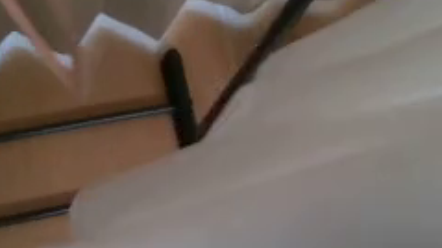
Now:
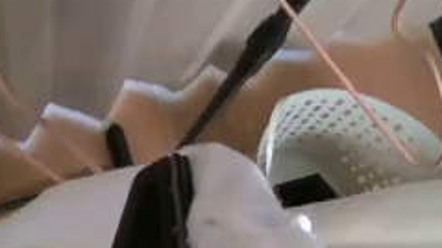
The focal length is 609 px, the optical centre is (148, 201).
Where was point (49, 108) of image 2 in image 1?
[98, 20]
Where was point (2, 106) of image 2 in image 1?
[46, 10]
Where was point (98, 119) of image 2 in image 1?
[153, 38]
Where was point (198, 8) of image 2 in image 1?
out of view
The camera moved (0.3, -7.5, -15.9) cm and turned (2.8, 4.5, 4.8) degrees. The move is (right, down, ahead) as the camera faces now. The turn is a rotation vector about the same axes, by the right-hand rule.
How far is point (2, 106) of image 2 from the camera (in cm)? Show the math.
In image 1: (46, 10)
Lens distortion: small
Corrected for the turn = (46, 10) rotated by (-2.8, -4.5, -4.8) degrees = (-17, 50)
Disparity in y = 50 - 106 = -56 px
Pixels from centre = 50 - 201 = -151 px
Depth = (focal length * move down - pixels from centre * move ahead) / disparity = (609 * (-7.5) - (-151) * (-15.9)) / (-56) = (-4567.5 - 2400.9) / (-56) = -6968.4 / (-56) = 124.4 cm
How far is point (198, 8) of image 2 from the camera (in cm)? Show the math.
In image 1: out of view, so can't triangulate
Depth: about 114.4 cm
